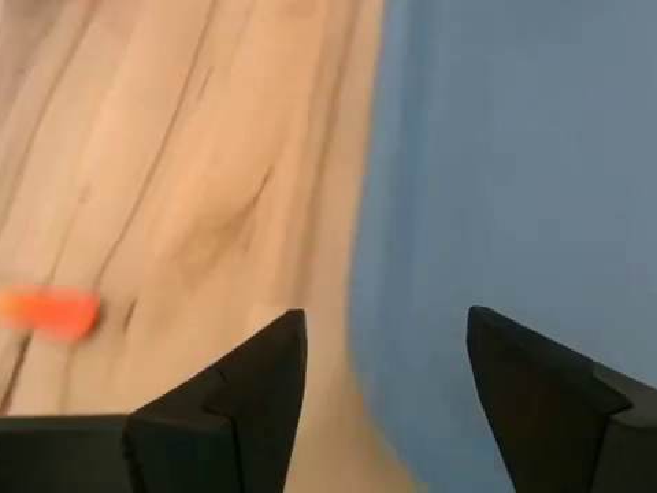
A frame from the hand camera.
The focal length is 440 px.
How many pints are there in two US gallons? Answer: 16 pints
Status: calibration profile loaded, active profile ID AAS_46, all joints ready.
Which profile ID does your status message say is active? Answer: The active profile ID is AAS_46.
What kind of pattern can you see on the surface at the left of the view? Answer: It has a wood-grain pattern with dark, streaky lines.
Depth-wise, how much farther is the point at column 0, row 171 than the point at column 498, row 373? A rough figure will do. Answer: 0.11 meters
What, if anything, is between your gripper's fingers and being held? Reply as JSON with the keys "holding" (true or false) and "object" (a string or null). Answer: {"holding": false, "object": null}
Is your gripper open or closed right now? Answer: My gripper is open, with a gap between its two fingers.
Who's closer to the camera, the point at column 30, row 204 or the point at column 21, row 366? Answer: the point at column 21, row 366
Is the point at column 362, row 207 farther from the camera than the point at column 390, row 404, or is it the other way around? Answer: the point at column 362, row 207
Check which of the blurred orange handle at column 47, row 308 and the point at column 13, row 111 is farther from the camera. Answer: the point at column 13, row 111
